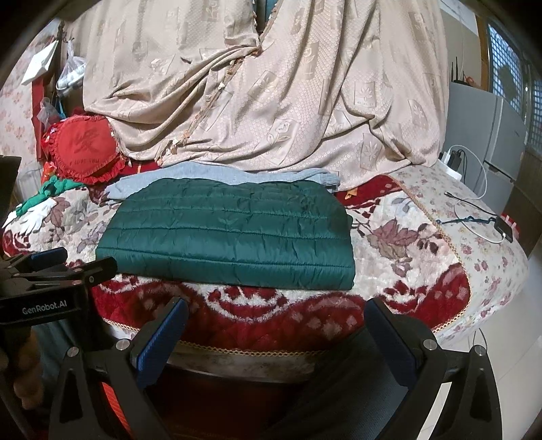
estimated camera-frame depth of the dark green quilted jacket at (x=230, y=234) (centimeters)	29.4
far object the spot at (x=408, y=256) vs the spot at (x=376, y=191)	spot at (x=376, y=191)
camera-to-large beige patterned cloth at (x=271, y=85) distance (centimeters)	59.3
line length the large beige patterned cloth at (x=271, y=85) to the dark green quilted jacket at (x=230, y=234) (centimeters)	61.9
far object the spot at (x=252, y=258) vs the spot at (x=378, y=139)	spot at (x=378, y=139)
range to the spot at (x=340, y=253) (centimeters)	29.4
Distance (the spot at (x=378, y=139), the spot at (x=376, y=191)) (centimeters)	21.0
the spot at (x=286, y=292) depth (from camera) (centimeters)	31.4
